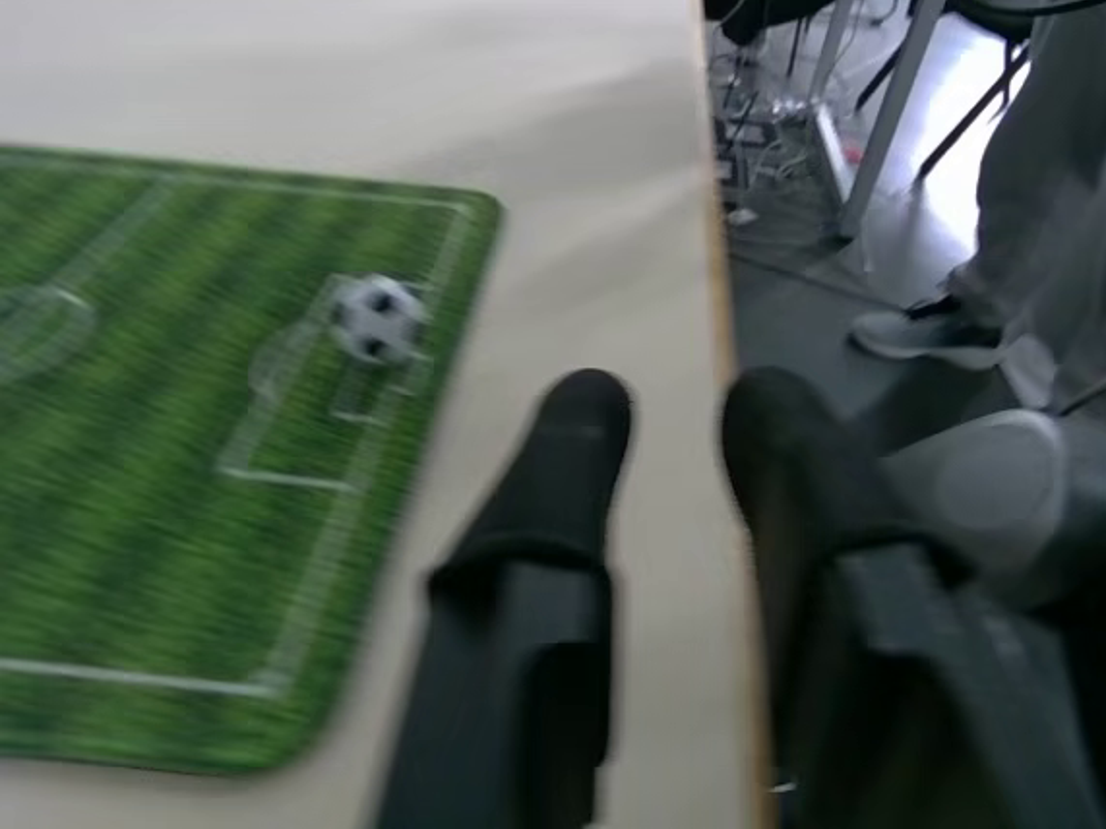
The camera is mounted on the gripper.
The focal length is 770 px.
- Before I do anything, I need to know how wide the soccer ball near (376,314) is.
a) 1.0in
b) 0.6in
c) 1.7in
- a
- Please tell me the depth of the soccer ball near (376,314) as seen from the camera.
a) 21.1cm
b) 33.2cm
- a
